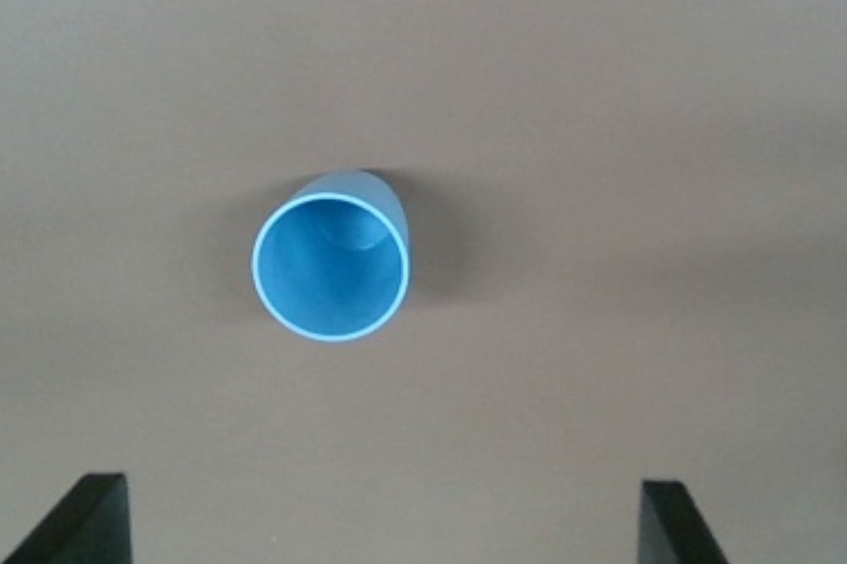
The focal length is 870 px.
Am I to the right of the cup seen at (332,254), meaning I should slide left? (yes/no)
Yes
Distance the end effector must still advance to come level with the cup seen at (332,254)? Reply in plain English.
In the gripper's forward direction, the gap from the tips to the cup seen at (332,254) measures 35.4 centimeters.
